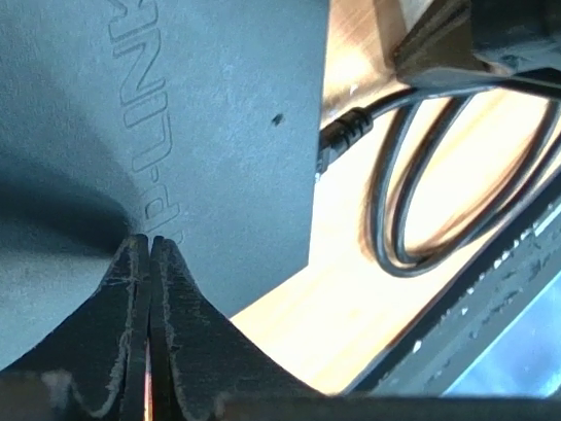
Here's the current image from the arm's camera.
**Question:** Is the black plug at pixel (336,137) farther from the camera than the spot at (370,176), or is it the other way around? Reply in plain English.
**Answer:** The more distant is the spot at (370,176).

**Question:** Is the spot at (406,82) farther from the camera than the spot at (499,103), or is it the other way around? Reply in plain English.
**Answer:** The more distant is the spot at (499,103).

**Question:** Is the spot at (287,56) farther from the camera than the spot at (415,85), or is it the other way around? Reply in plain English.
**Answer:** The more distant is the spot at (415,85).

